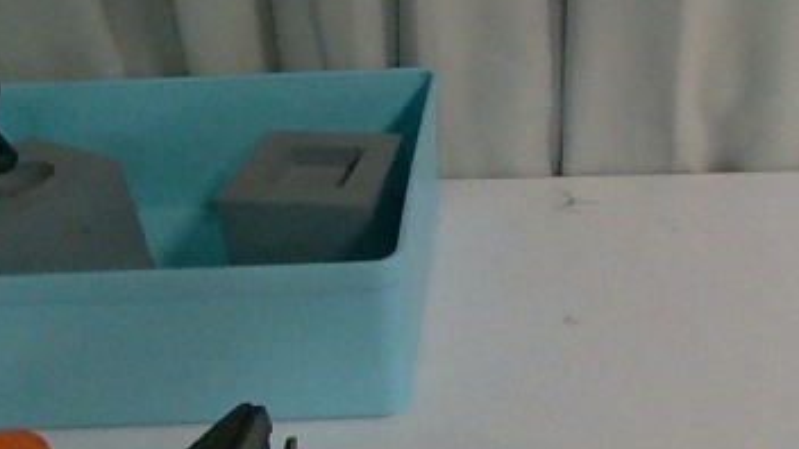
fingertips to the slotted cube at pixel 316,196 ... 42.5 centimeters.
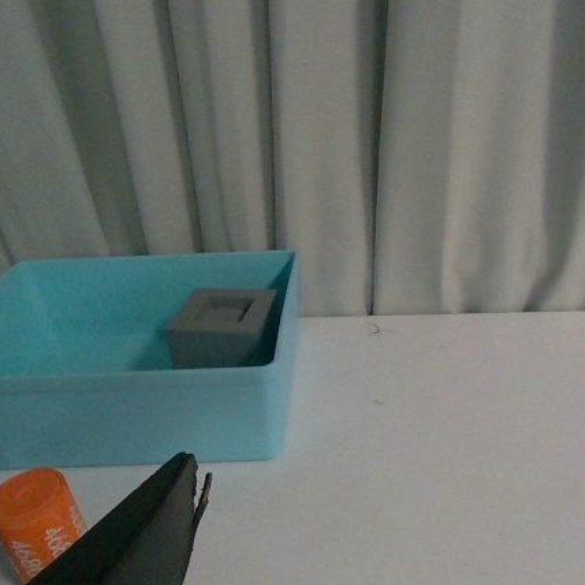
fingertips to the orange cylinder ... 31.9 centimeters.
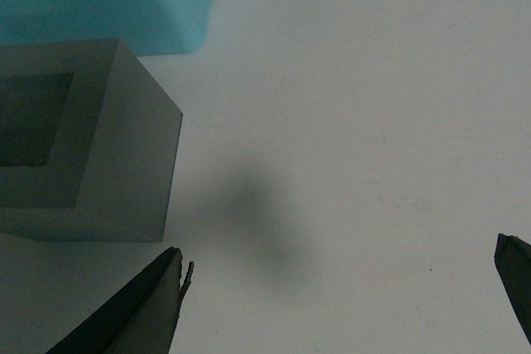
fingertips to the slotted cube at pixel 72,153 ... 13.6 centimeters.
